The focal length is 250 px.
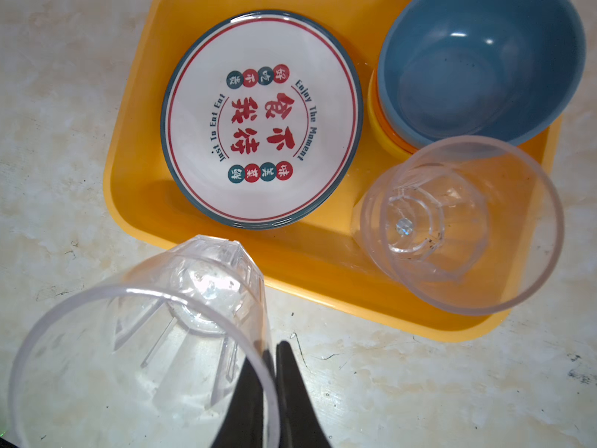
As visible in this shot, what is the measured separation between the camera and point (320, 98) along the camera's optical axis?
24.8cm

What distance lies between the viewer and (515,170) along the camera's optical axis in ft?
0.471

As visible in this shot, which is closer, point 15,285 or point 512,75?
point 512,75

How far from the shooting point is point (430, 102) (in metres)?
0.214

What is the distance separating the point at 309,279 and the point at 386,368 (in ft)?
0.423

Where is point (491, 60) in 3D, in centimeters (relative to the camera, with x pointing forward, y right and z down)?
(20.5, 14.5, -11.7)

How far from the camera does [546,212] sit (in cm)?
13.8

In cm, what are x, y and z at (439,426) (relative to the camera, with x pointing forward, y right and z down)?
(27.4, 13.6, 18.6)

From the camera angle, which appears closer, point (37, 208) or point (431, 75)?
point (431, 75)

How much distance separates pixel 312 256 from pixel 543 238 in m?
0.174

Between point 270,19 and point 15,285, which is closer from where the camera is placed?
point 270,19

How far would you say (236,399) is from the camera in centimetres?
6.7

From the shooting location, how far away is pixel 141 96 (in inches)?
8.74

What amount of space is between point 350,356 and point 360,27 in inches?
12.11

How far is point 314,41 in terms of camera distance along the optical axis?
238 millimetres

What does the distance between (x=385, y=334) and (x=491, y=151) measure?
198 millimetres

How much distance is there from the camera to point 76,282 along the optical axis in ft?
0.927
